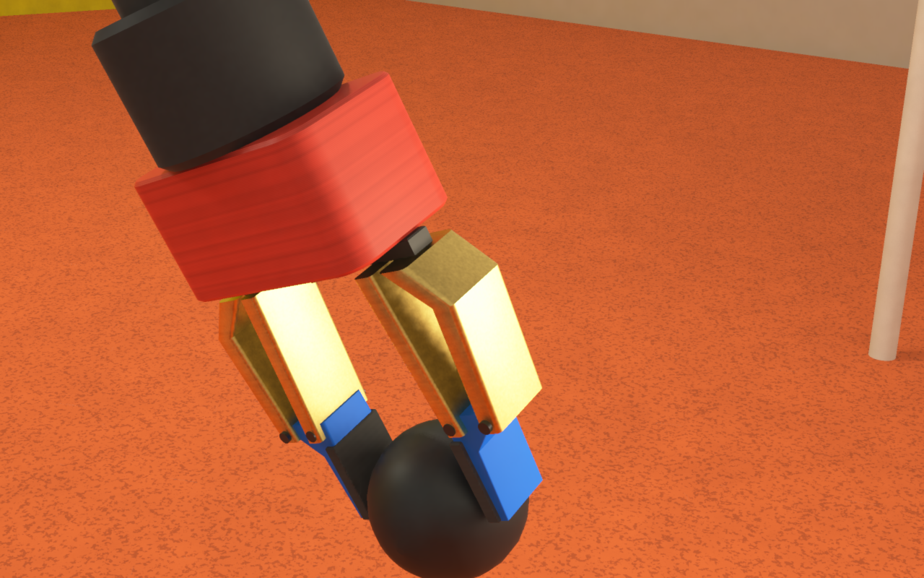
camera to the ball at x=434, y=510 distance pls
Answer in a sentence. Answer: It's about 400 millimeters away.
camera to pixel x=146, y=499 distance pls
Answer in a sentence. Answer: It's about 975 millimeters away.
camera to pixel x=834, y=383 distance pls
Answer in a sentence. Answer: It's about 1232 millimeters away.
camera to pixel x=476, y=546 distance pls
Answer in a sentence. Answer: It's about 404 millimeters away.
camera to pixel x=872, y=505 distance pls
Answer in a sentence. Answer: It's about 993 millimeters away.
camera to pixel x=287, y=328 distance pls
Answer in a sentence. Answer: It's about 419 millimeters away.
